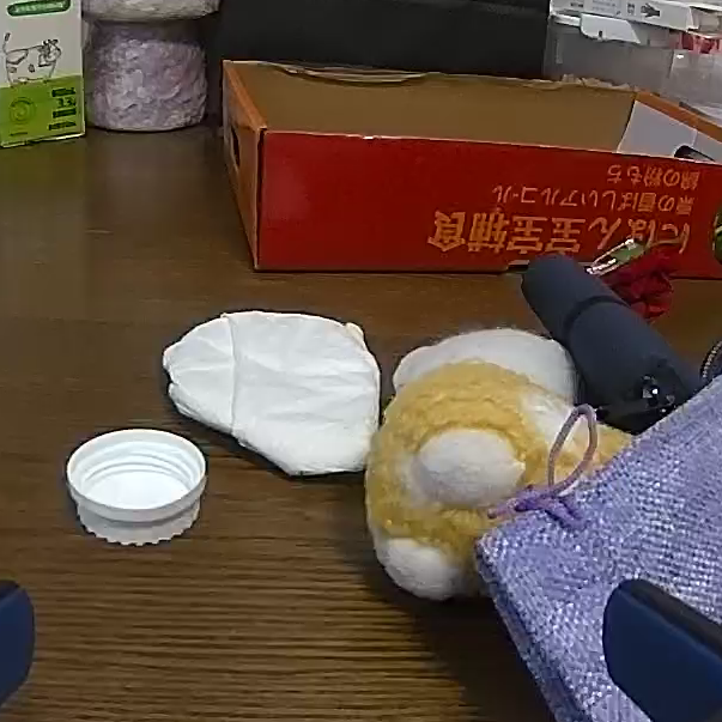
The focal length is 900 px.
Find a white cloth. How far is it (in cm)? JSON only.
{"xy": [272, 383], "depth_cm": 31.2}
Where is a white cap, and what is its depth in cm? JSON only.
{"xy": [137, 487], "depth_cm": 25.2}
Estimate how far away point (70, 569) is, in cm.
24.3
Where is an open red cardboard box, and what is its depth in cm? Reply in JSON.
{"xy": [516, 204], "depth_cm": 44.1}
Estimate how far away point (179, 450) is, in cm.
27.0
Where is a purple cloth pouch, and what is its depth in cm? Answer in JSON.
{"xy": [684, 528], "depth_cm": 19.4}
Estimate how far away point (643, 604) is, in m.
0.127
